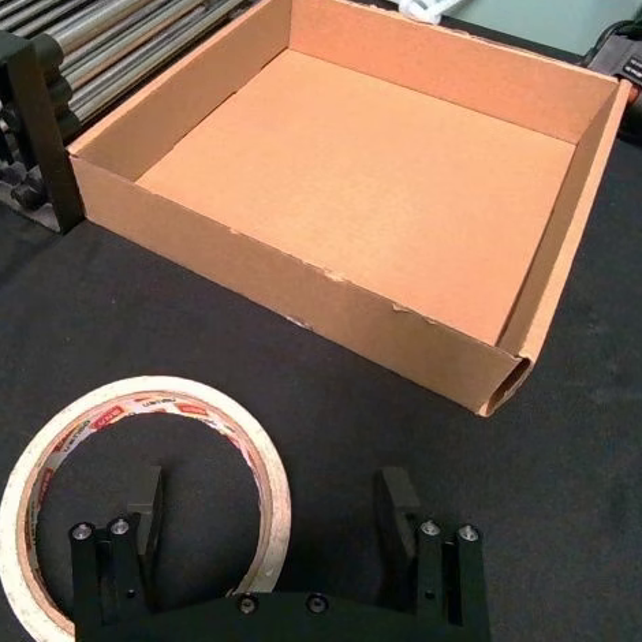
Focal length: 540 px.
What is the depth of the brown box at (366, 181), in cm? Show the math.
True size ≈ 20.1 cm
Opposite edges: (131, 98), (574, 255)
Apparent size = √((574 − 131)² + (255 − 98)²) = 470 px
Distance from the camera = focal length × true size ÷ apparent size = 540 × 20.1 ÷ 470 = 23.1 cm
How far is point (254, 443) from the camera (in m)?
0.185
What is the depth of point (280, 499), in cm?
17.4
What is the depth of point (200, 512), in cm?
17.8
